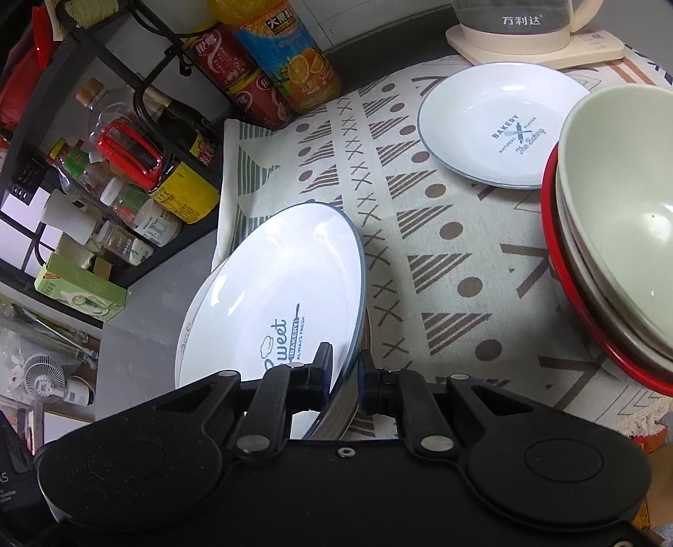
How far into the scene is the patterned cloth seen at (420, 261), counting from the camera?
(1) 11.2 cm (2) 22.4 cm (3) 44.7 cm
2
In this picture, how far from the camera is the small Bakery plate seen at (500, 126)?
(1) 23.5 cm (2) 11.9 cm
1
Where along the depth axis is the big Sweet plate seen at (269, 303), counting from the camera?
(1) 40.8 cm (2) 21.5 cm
2
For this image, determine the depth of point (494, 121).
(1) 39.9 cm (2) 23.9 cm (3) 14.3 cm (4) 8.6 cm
2
